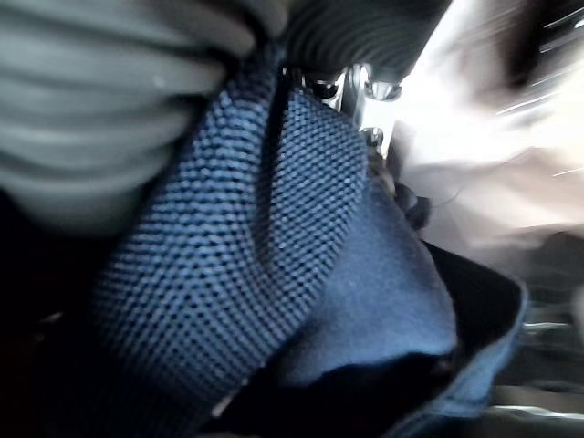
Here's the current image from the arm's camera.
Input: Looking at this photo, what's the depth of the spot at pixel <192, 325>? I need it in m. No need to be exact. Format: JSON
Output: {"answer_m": 0.05}
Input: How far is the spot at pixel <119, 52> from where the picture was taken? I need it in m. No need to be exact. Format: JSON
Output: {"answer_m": 0.04}
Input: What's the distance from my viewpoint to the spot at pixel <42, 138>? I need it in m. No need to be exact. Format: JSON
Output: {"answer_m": 0.05}
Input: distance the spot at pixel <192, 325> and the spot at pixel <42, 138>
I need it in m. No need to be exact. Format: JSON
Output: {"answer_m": 0.04}
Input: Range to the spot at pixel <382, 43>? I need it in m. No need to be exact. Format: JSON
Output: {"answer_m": 0.07}
